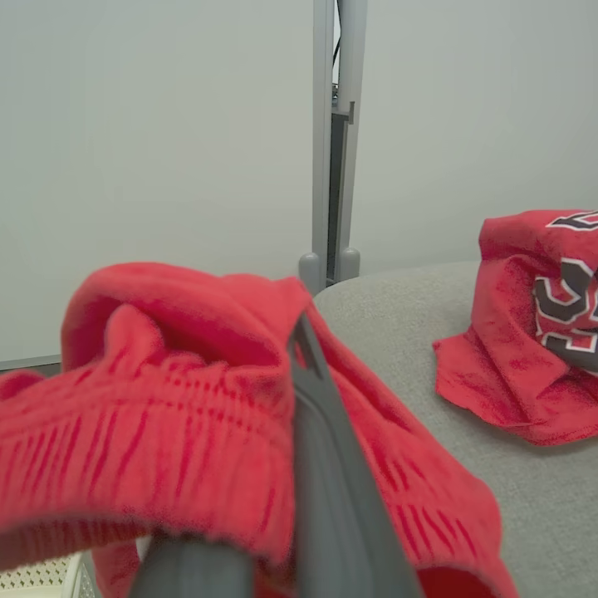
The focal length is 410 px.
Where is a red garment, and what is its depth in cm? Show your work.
Position in the image: (542, 370)
Opposite edges: (569, 211), (587, 437)
Size in pixels = √((587 − 569)² + (437 − 211)²) = 227 px
Actual size ≈ 14.0 cm
Distance from the camera = focal length × actual size ÷ size in pixels = 410 × 14.0 ÷ 227 = 25.3 cm
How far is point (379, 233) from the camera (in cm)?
76.9
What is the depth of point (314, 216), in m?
0.73
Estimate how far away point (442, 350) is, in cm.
32.0
